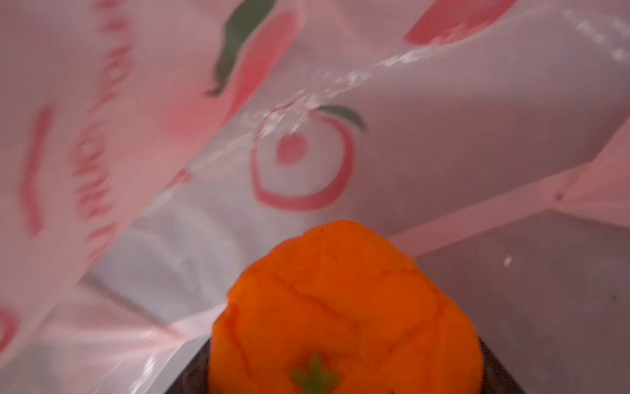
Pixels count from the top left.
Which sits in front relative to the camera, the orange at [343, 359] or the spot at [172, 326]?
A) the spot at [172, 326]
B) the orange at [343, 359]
B
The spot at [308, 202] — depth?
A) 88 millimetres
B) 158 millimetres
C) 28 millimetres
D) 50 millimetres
B
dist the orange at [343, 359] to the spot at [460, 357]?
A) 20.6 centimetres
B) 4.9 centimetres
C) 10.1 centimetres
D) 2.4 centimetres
D
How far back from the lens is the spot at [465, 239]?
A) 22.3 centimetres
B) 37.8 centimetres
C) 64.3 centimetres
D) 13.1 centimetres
D
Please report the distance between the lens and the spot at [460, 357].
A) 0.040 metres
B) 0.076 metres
B
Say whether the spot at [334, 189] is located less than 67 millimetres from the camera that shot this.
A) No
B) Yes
A
